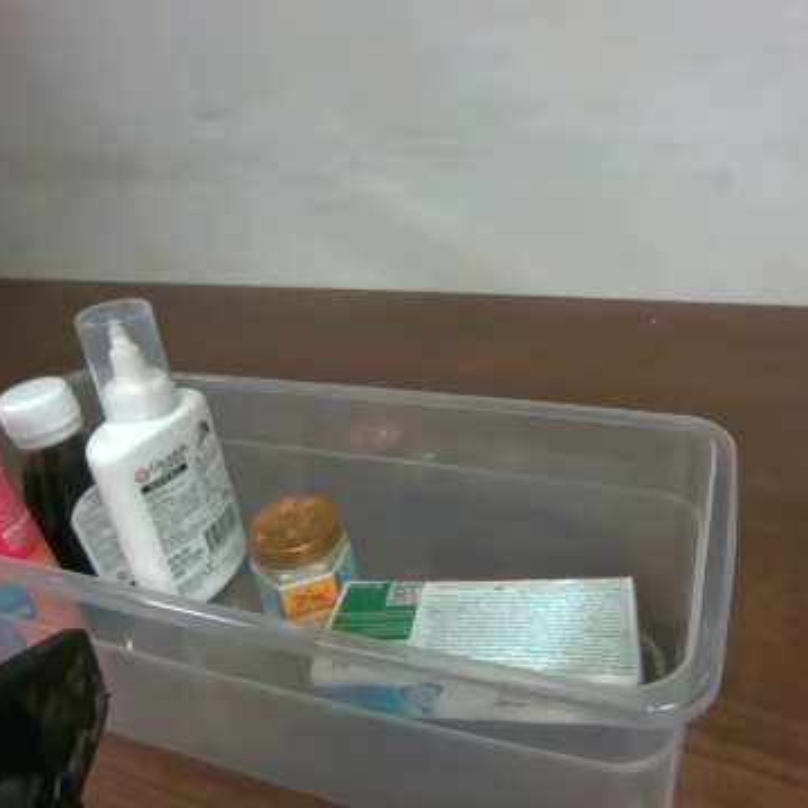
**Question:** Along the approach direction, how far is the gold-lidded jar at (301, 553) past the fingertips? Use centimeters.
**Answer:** 17.8 cm.

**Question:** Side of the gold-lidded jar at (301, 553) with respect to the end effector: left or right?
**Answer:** Left.

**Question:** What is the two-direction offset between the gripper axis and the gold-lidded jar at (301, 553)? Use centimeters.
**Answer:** 6.4 cm left / 11.3 cm down.

